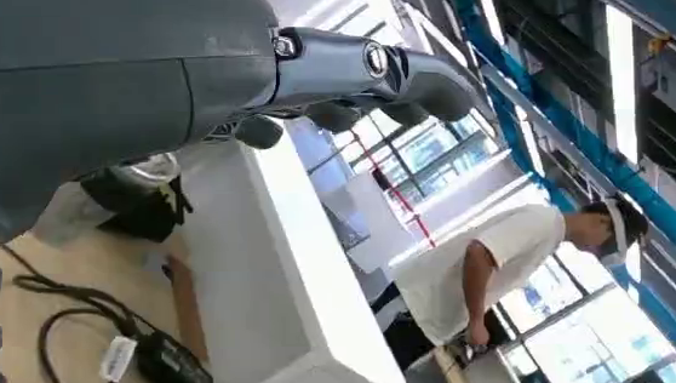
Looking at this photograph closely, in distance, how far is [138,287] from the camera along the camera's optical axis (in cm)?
71.6

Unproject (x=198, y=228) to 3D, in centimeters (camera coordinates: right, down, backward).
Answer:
(-25.3, 6.8, -94.8)

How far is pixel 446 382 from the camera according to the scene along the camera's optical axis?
2643 millimetres

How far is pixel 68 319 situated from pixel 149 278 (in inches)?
7.76

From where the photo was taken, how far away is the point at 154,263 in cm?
78.7

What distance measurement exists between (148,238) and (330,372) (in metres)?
0.445

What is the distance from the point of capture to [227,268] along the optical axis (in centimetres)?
86.5

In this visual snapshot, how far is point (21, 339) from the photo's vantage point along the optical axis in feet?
1.619

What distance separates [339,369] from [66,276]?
1.149 ft

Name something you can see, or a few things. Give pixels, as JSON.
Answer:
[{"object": "white box", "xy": [294, 329]}]

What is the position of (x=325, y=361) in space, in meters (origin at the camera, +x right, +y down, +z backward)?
(-0.011, 0.150, -0.449)

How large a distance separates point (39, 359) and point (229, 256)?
399mm

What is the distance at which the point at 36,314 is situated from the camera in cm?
52.8

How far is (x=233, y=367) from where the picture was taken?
744mm

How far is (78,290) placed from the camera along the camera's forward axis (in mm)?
590
